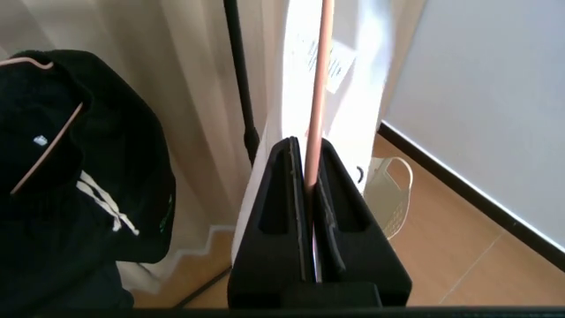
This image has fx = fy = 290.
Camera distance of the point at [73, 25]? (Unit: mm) Around 528 mm.
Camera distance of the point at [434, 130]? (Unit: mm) Around 1438 mm.
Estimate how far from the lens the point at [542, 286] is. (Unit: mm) Around 1194 mm.
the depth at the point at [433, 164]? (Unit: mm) Around 1557 mm.
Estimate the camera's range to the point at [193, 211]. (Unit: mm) Around 1183 mm.
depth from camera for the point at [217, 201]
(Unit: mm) Around 1210 mm.
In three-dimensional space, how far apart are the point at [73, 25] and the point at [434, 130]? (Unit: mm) Around 1469 mm.
